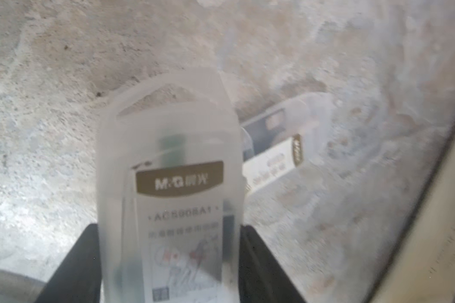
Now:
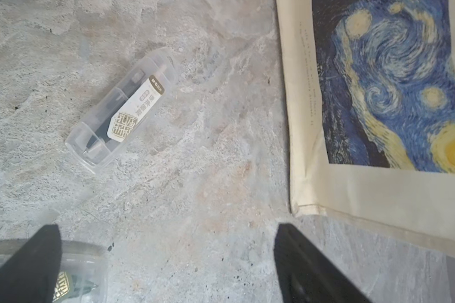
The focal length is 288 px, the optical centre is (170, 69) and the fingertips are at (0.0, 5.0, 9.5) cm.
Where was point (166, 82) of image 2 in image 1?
[309, 150]
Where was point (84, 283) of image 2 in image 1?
out of view
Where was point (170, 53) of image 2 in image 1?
[326, 104]
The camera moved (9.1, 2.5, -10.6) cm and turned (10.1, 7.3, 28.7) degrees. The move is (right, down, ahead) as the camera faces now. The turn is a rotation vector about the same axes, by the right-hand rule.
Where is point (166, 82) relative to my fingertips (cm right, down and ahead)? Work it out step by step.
Match in image 1: (309, 150)
Lens distortion: small
Corrected for the turn = (309, 150) rotated by (-10.1, -7.3, -28.7) degrees = (305, 130)
Parallax in x = 305 - 166 = 139 px
Pixels from centre = 305 - 170 = 135 px
Depth = (focal length * move right - pixels from centre * move ahead) / parallax = (288 * 9.1 - 135 * (-10.6)) / 139 = (2620.8 - (-1431)) / 139 = 4051.8 / 139 = 29.1 cm
Right of the camera = (x - centre x) * depth / focal length = (166 - 170) * 29.1 / 288 = -0.4 cm
Down from the camera = (y - centre y) * depth / focal length = (82 - 69) * 29.1 / 288 = 1.3 cm
From the fingertips = (right, down, depth) - fingertips = (-0.4, 1.3, 29.1) - (0.0, 5.0, 9.5) = (-0.4, -3.7, 19.6) cm
If I closed now, would that point be between the fingertips? no
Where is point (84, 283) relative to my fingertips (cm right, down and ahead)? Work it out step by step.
Match in image 1: out of view, so can't triangulate
Depth by eye ≈ 24.0 cm
Right of the camera ≈ -7.1 cm
Down from the camera ≈ 16.6 cm
From the fingertips = (right, down, depth) - fingertips = (-7.1, 16.6, 24.0) - (0.0, 5.0, 9.5) = (-7.1, 11.6, 14.5) cm
If I closed now, would that point be between the fingertips? no
